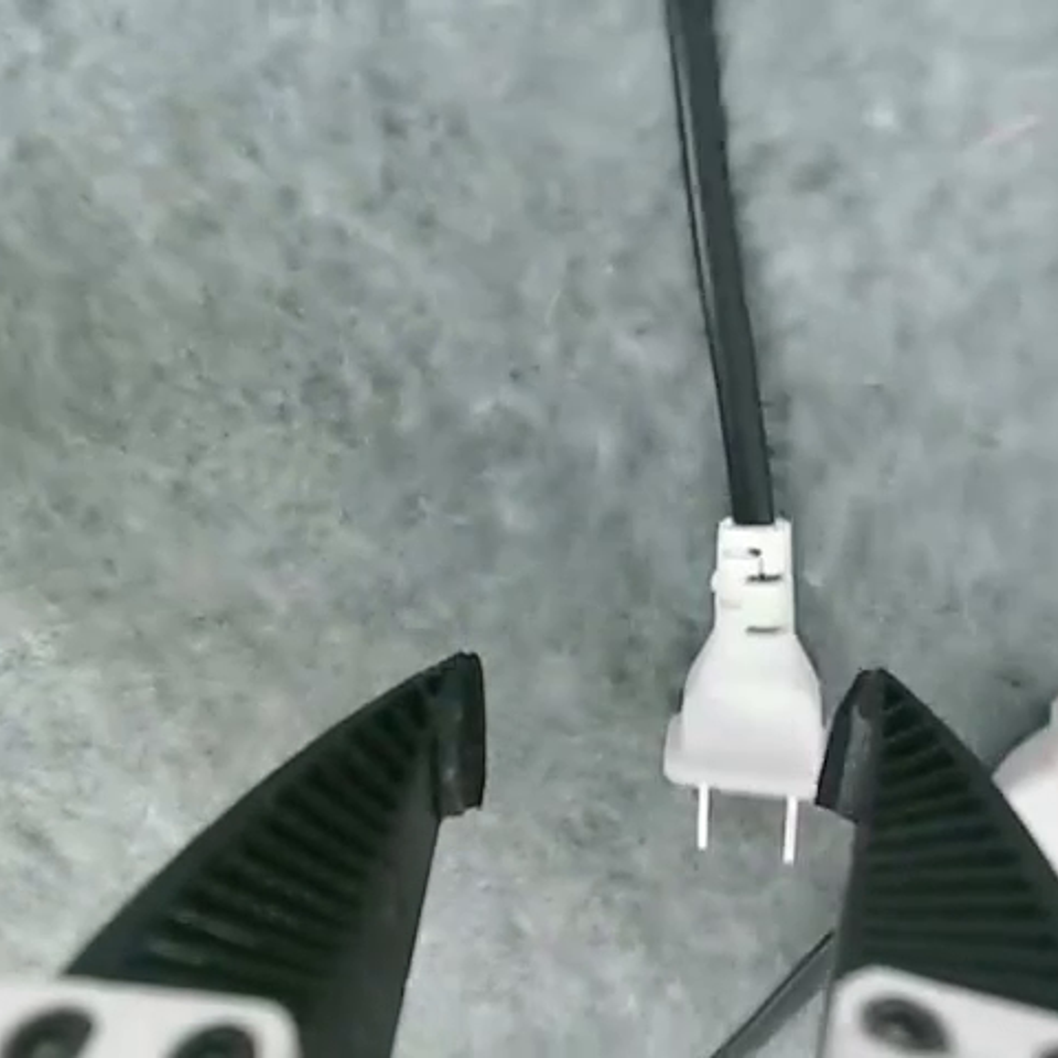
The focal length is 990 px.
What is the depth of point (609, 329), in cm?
13.4
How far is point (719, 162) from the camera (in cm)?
12.2
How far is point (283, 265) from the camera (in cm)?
14.4
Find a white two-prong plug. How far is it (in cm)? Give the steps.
Position in the image: (748, 706)
Edge pixels: (689, 670), (821, 703)
Apparent size = √((821 − 689)² + (703 − 670)²) = 136 px
Actual size ≈ 1.9 cm
Distance from the camera = focal length × actual size / apparent size = 990 × 1.9 / 136 = 13.8 cm
